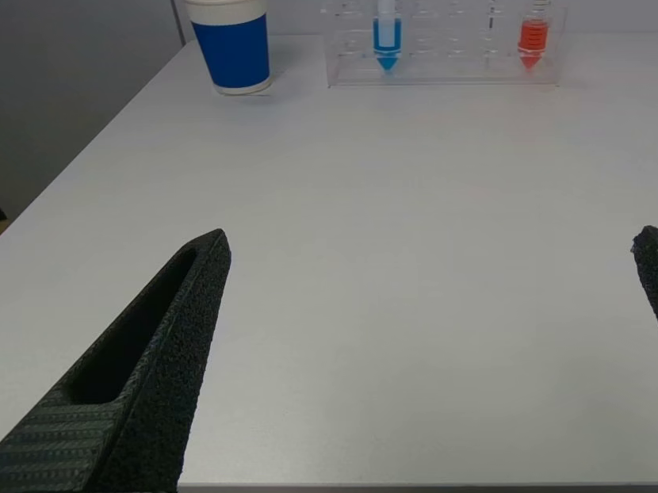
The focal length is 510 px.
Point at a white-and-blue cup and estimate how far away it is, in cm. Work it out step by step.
Location: (224, 3)
Edges: (197, 39), (266, 35)
Span in pixels = √((266 − 197)² + (39 − 35)²) = 69 px
Real span ≈ 6.4 cm
Depth = focal length × real span ÷ span in pixels = 510 × 6.4 ÷ 69 = 47.3 cm
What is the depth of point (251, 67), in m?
0.51
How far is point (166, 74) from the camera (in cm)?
56.8
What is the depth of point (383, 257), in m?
0.32
